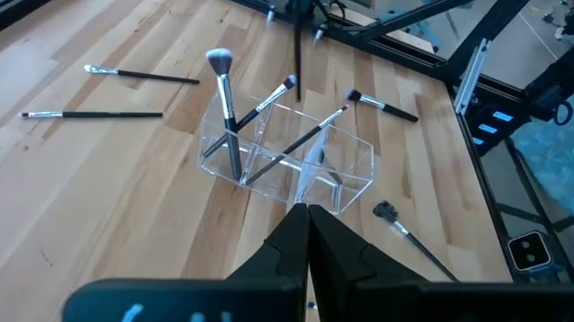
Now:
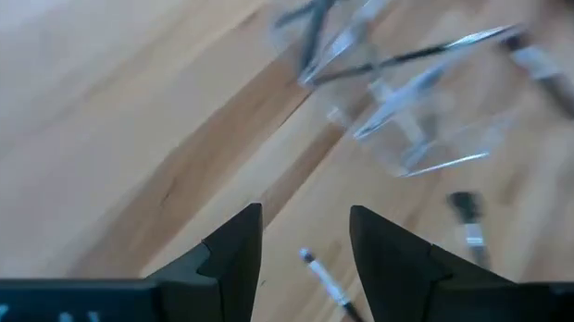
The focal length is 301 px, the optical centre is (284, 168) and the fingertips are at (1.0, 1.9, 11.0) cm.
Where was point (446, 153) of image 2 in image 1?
[355, 184]
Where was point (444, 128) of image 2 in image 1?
[343, 172]
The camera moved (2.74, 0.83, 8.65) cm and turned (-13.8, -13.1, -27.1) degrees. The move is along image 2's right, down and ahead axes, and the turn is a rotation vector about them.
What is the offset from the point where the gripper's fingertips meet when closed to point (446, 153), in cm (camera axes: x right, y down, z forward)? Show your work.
Same point in image 1: (355, 184)
Lens distortion: small, but the shift is too small to rely on once the turn is undone
Depth by eye ~ 29.4 cm
Right of the camera ~ 16.0 cm
Down from the camera ~ -1.6 cm
Offset = (right, down, depth) - fingertips = (16.0, -1.6, 29.4) - (1.0, 1.9, 11.0) = (15.0, -3.5, 18.4) cm
Between the fingers? no
